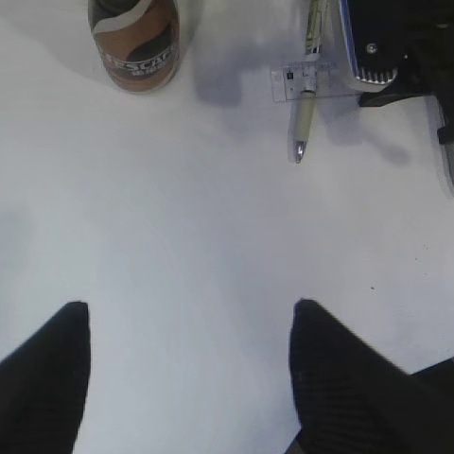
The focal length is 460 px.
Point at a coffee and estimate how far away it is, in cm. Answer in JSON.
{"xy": [135, 39], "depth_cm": 27.5}
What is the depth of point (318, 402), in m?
0.10
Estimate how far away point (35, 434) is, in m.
0.08
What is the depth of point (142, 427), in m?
0.34
